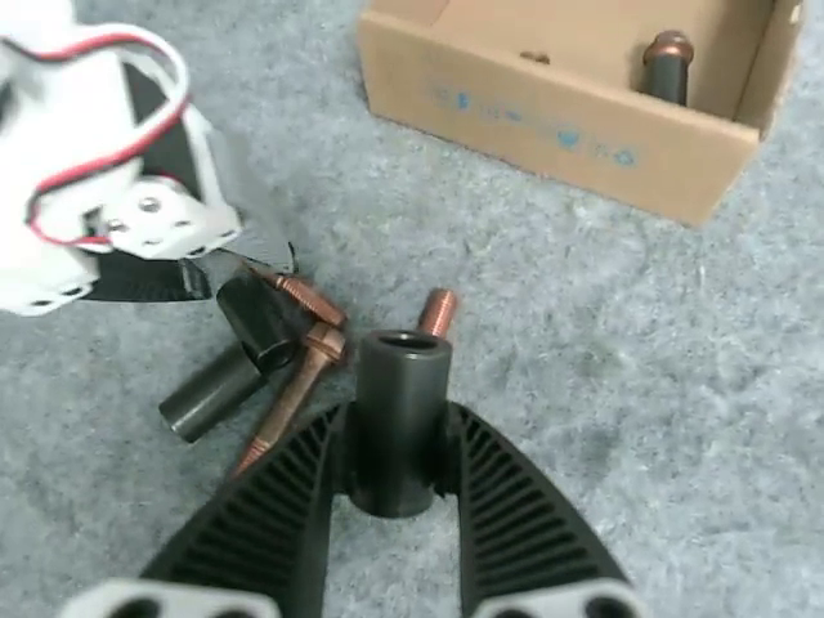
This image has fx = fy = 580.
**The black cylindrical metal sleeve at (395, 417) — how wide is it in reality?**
My estimate is 2.0 cm.

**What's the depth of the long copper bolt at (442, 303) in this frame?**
About 21.6 cm from the camera.

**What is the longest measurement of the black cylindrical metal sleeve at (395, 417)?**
I'd say 3.9 cm.

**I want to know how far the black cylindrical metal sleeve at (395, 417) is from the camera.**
That's 11.6 cm.

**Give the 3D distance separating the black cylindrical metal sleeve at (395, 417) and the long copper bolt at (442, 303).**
Just about 10.3 cm.

